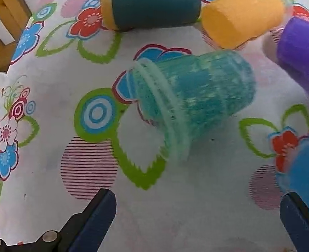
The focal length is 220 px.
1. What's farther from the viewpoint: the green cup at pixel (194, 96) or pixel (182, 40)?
Pixel (182, 40) lies farther out.
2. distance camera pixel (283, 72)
The depth is 19.9 cm.
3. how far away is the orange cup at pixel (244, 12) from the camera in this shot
17.3 cm from the camera.
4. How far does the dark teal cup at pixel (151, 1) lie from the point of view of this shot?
I'd estimate 20.7 cm.
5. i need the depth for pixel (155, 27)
About 24.7 cm from the camera.
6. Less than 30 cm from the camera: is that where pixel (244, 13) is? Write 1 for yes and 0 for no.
1
